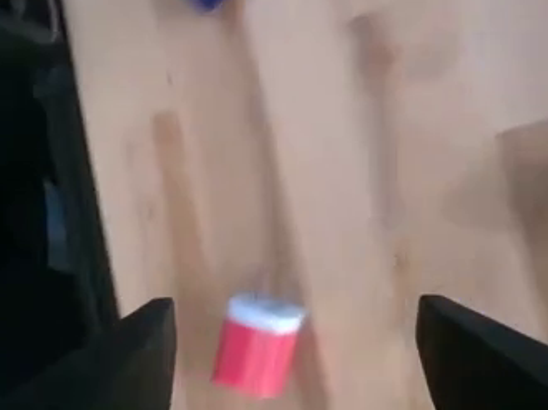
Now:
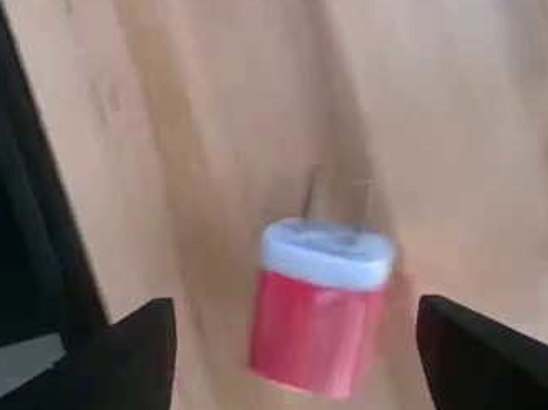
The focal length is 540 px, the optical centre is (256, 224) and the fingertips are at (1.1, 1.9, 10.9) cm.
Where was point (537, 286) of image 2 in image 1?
[386, 347]
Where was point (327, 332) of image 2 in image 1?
[263, 357]
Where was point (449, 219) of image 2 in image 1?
[339, 301]
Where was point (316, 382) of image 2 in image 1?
[255, 388]
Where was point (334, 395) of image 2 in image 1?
[266, 396]
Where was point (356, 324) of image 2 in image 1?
[281, 353]
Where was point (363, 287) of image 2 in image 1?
[287, 331]
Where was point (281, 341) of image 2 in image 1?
[235, 362]
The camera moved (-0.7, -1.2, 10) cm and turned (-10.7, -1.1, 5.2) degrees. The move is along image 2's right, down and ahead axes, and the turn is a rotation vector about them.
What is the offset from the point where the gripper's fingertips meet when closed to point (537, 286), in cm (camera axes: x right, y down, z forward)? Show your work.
Match in image 1: (386, 347)
Lens distortion: small
Corrected for the turn = (386, 347) rotated by (10.7, 1.1, -5.2) degrees = (400, 232)
Shift in x = 400 - 537 = -137 px
Pixels from centre = 400 - 256 = 144 px
Depth = (focal length × move right - pixels from centre × move ahead) / shift = (540 × (-0.7) - 144 × 10) / (-137) = (-378 - 1440) / (-137) = -1818 / (-137) = 13.3 cm
Right of the camera = (x - centre x) × depth / focal length = (537 - 256) × 13.3 / 540 = 6.9 cm
Down from the camera = (y - centre y) × depth / focal length = (286 - 224) × 13.3 / 540 = 1.5 cm
Offset = (right, down, depth) - fingertips = (6.9, 1.5, 13.3) - (1.1, 1.9, 10.9) = (5.8, -0.4, 2.4) cm
Would the fingertips close on that exact spot? no
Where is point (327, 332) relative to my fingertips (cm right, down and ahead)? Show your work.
Match in image 1: (263, 357)
Lens distortion: small
Corrected for the turn = (263, 357) rotated by (10.7, 1.1, -5.2) degrees = (280, 252)
Shift in y = 252 - 332 = -80 px
Pixels from centre = 252 - 224 = 28 px
Depth = (focal length × move down - pixels from centre × move ahead) / shift = (540 × (-1.2) - 28 × 10) / (-80) = (-648 - 280) / (-80) = -928 / (-80) = 11.6 cm
Right of the camera = (x - centre x) × depth / focal length = (327 - 256) × 11.6 / 540 = 1.5 cm
Down from the camera = (y - centre y) × depth / focal length = (332 - 224) × 11.6 / 540 = 2.3 cm
Offset = (right, down, depth) - fingertips = (1.5, 2.3, 11.6) - (1.1, 1.9, 10.9) = (0.4, 0.4, 0.7) cm
Would the fingertips close on that exact spot? yes
